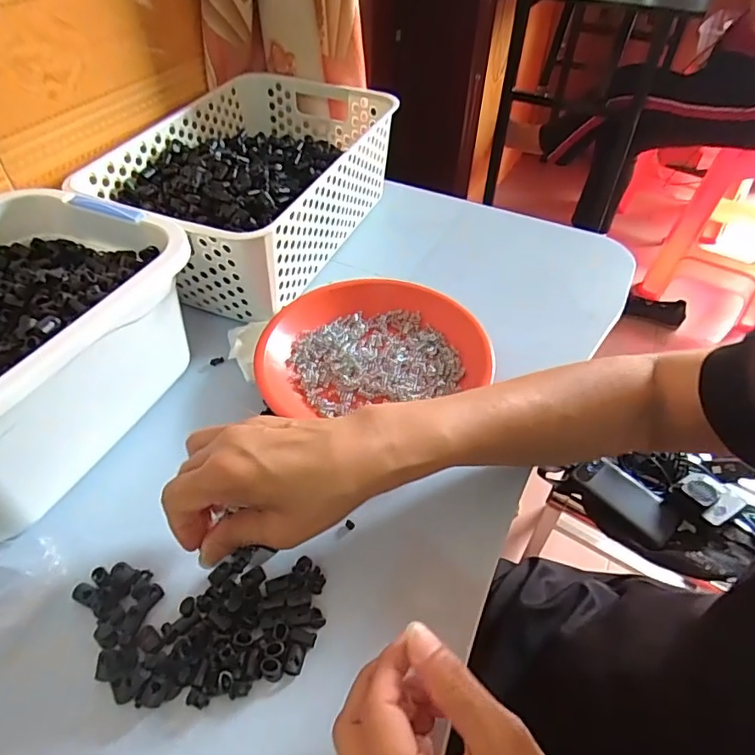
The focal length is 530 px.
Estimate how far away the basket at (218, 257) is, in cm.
56.3
